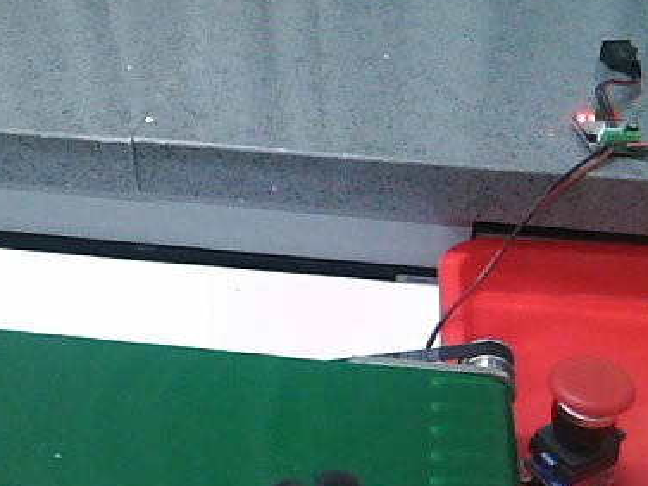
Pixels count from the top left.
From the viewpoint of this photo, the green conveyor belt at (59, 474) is 35 centimetres away.
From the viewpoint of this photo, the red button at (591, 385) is 38 centimetres away.
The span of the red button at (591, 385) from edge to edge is 4 centimetres.
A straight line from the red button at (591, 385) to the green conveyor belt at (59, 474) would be 24 centimetres long.
